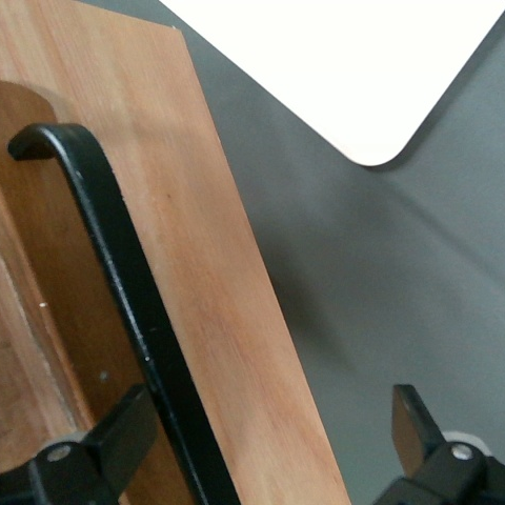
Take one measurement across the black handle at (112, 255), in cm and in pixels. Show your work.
Actual size ≈ 13.1 cm
Edges: (41, 123), (227, 469)
Apparent size = √((227 − 41)² + (469 − 123)²) = 393 px
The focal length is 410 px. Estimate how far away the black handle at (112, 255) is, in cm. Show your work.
Distance from the camera = focal length × actual size ÷ apparent size = 410 × 13.1 ÷ 393 = 13.7 cm
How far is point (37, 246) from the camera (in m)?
0.139
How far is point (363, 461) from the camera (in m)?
0.452
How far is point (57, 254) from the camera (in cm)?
14.3
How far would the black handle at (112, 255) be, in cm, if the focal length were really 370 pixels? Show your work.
Distance from the camera = focal length × actual size ÷ apparent size = 370 × 13.1 ÷ 393 = 12.3 cm
